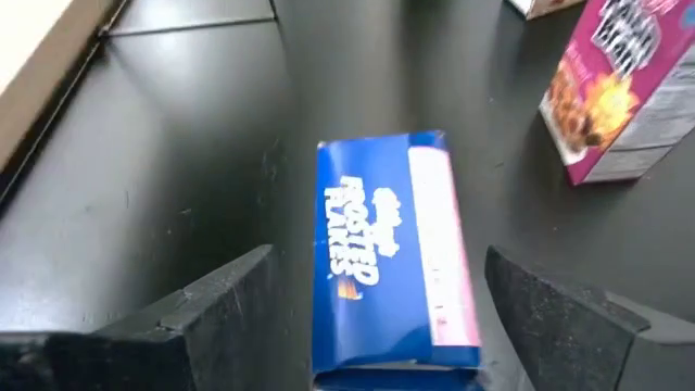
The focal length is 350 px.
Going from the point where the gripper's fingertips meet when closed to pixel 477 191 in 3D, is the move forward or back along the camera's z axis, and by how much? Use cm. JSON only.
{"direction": "forward", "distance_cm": 12.2}

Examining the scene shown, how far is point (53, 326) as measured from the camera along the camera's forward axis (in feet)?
0.720

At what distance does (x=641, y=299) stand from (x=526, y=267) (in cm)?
15.6

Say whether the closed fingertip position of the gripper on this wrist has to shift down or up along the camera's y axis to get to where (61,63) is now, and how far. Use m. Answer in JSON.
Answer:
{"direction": "up", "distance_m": 0.067}

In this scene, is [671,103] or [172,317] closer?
[172,317]

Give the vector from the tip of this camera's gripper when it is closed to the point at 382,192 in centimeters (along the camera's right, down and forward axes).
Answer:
(-0.2, -2.1, -1.6)

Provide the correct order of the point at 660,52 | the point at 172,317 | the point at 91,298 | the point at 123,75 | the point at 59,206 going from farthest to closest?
the point at 123,75 > the point at 59,206 > the point at 91,298 > the point at 660,52 > the point at 172,317

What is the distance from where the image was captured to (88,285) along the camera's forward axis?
0.231m

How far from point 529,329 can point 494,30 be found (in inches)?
11.74

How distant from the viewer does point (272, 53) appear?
0.328m

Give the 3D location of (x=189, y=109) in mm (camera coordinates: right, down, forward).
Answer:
(-140, -78, 304)

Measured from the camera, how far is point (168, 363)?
0.053 m

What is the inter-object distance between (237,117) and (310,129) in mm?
66

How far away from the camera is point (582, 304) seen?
2.69 inches

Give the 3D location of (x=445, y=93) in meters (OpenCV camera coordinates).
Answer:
(0.075, -0.083, 0.278)

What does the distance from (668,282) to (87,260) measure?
35.9 centimetres

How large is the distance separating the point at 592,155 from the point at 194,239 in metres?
0.255

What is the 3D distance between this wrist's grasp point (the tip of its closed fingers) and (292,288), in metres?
0.118

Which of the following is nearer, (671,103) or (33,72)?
(33,72)

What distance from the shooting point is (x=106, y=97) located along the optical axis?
1.069ft

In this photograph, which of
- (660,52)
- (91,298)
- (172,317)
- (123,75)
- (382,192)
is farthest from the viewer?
(123,75)

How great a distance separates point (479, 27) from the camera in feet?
1.025

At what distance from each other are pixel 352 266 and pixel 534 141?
0.213 meters

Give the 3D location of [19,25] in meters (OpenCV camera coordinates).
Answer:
(-0.115, -0.060, 0.122)

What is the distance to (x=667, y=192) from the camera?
0.215 metres

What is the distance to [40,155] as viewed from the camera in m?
0.298

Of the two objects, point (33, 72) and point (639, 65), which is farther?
point (639, 65)
